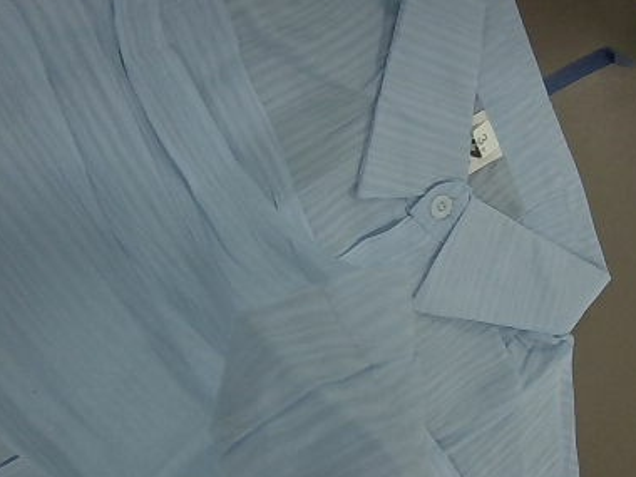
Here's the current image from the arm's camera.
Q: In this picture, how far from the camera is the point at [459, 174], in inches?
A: Its depth is about 14.9 inches.
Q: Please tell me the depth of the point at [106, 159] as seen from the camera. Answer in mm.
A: That's 303 millimeters.
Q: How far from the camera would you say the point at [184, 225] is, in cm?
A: The depth is 32.1 centimeters.
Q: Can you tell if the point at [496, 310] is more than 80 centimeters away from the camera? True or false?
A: False
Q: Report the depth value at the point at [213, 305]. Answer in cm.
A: 33.3 centimeters, roughly.
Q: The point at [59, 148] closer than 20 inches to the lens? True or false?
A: True
